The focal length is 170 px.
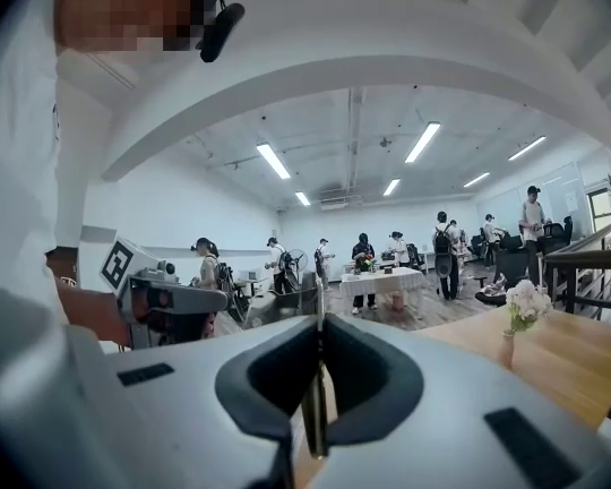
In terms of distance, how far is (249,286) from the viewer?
416.1 centimetres

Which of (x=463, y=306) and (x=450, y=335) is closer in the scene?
(x=450, y=335)

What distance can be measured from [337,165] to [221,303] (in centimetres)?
447.8

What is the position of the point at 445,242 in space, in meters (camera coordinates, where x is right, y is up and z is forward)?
(2.456, -0.003, 2.452)

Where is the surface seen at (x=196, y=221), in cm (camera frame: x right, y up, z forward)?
(-199.4, 39.6, 286.2)

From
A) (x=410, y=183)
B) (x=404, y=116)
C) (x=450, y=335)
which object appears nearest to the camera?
(x=450, y=335)

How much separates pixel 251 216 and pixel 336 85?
434.4 cm

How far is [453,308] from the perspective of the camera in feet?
6.944

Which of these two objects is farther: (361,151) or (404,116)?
(361,151)

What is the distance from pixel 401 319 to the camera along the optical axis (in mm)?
2298

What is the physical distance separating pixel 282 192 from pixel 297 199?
0.597 m

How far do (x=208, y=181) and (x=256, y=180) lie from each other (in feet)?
4.496

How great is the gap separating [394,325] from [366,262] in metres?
1.092

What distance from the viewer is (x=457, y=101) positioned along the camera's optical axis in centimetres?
175.5

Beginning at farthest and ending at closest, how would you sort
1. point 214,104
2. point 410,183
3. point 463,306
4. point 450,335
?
point 410,183
point 463,306
point 214,104
point 450,335

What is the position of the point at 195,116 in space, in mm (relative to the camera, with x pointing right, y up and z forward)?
(-726, 796, 832)

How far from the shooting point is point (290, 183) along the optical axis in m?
4.824

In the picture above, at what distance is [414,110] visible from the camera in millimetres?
2248

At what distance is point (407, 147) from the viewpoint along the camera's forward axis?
3.373 meters

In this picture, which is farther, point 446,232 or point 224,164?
point 224,164

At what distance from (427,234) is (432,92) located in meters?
4.554

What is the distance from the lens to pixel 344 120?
8.188ft

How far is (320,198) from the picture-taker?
560.7 centimetres
